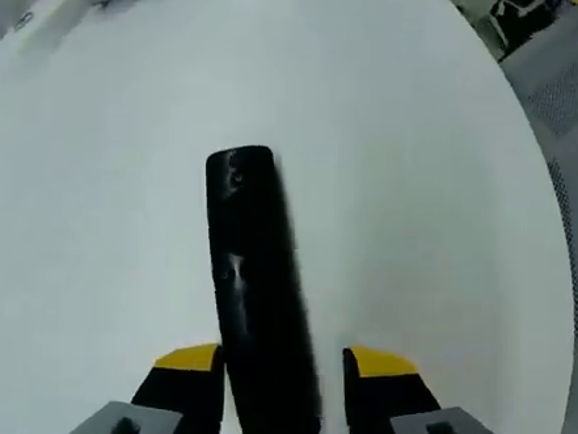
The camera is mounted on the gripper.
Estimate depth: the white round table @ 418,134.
The distance from the camera to the white round table @ 418,134 is 7.4 inches.
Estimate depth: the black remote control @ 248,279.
The distance from the camera to the black remote control @ 248,279 is 5.0 inches.
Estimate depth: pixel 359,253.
The distance from the camera to pixel 359,253 is 6.4 inches.
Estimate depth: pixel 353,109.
The distance from the camera to pixel 353,109 is 7.6 inches.
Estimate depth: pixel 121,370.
The distance from the camera to pixel 121,370 is 5.5 inches.
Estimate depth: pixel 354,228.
The distance from the camera to pixel 354,228 is 6.6 inches.
